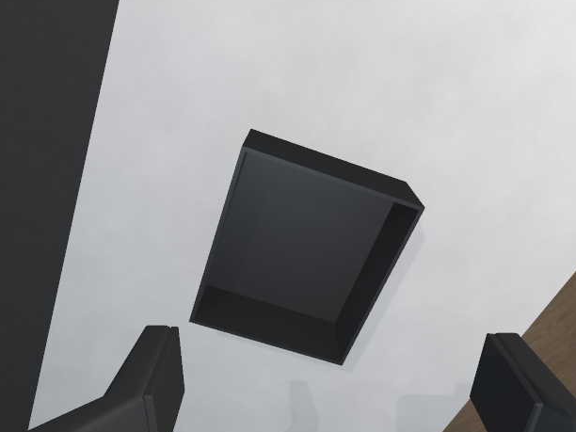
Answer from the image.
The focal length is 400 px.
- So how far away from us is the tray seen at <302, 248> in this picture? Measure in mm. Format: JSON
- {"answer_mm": 261}
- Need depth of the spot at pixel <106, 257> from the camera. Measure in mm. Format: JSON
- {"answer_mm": 271}
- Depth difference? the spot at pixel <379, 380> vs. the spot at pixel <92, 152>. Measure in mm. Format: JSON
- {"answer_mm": 68}
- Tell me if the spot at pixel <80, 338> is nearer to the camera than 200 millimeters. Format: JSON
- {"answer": false}
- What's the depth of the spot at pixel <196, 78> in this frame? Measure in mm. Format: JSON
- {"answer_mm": 223}
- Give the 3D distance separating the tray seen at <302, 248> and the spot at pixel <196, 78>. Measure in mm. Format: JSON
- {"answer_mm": 121}
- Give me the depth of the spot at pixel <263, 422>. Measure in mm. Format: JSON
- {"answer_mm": 331}
